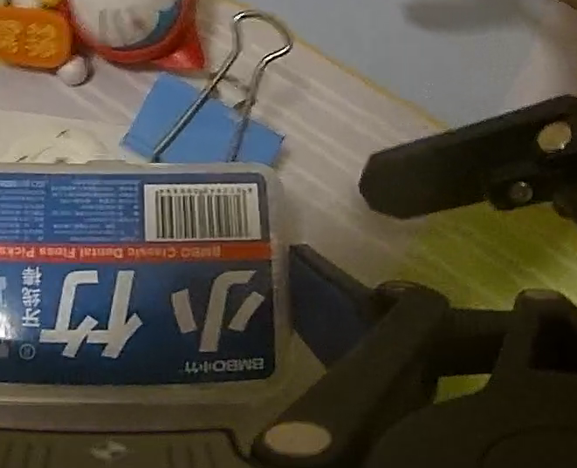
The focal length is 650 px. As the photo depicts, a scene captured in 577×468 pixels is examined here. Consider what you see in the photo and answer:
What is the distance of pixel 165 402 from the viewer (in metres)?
0.135

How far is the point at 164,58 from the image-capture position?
0.672 feet

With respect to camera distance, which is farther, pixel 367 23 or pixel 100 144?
pixel 367 23

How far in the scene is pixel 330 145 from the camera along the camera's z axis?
8.58 inches

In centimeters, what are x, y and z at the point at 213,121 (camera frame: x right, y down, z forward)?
(-2.1, -3.2, 18.0)

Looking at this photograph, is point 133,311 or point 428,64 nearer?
point 133,311

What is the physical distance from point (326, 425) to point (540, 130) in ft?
0.255

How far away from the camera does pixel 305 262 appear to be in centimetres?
14.4

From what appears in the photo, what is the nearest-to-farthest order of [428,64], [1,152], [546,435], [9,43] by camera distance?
1. [546,435]
2. [1,152]
3. [9,43]
4. [428,64]

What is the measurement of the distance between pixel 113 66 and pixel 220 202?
93mm

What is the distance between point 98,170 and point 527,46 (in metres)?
0.209

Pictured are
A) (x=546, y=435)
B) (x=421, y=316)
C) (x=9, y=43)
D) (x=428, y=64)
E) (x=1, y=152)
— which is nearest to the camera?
(x=546, y=435)

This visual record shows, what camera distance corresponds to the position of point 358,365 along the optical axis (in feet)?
0.281

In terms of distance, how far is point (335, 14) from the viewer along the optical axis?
0.250 m

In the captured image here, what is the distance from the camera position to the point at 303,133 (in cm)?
21.7

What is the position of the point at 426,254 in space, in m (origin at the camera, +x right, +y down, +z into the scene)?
(0.044, 0.008, 0.206)

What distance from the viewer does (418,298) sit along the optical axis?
107 mm

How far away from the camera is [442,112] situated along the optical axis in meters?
0.237

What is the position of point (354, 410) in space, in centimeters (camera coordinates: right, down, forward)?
(0.9, 2.1, 7.5)

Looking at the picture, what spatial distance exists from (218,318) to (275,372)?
0.018m

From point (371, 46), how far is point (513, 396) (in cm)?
19.3

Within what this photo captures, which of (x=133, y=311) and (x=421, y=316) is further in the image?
(x=133, y=311)
